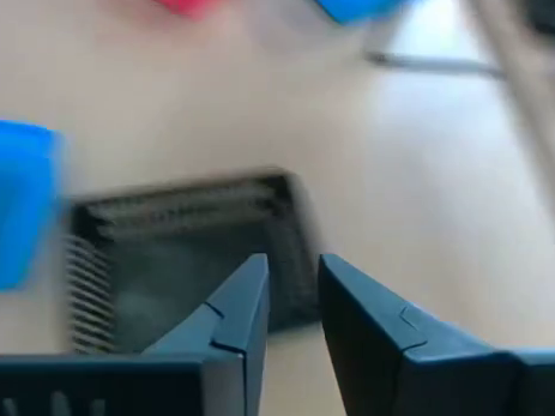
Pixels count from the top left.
### Checking: how far is point x=295, y=29 from my camera right now (inches)?
About 17.0 inches.

### point x=540, y=82 vs point x=229, y=95, which is further away
Point x=540, y=82.

### Tell me the distance between the camera and point x=49, y=318. (Unit: inches)
About 10.1 inches.

### Point x=17, y=191 or point x=143, y=113, which one's closer?
Point x=17, y=191.

### Point x=355, y=296 — depth (inches)?
About 3.1 inches.

### Measure how far point x=229, y=95 and point x=49, y=318 are from each other. (Unit: inches)
About 9.6 inches.

